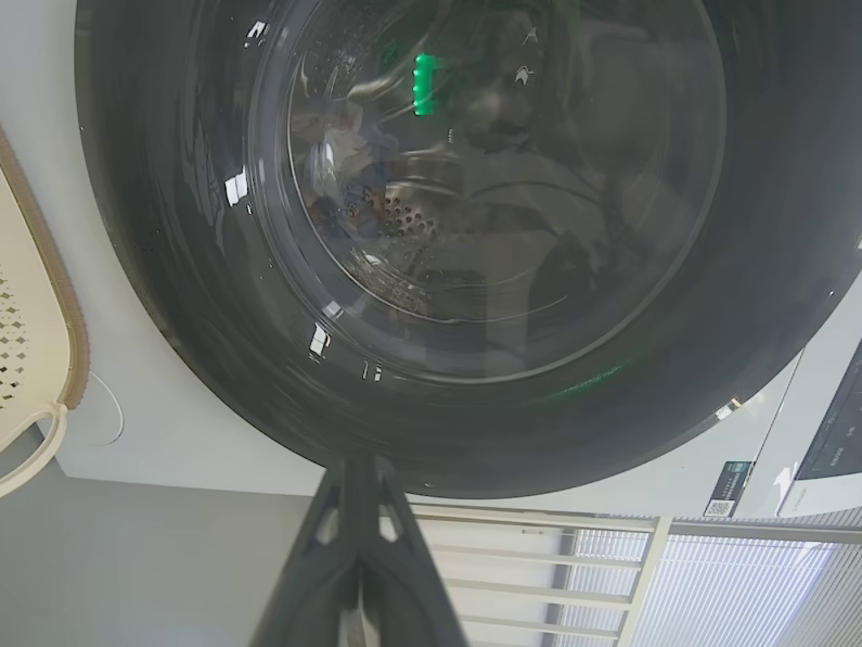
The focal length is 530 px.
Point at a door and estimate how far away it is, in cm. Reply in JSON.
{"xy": [200, 270], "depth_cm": 35.4}
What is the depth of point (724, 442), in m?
0.40
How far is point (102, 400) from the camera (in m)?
0.48
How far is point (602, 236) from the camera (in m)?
0.34
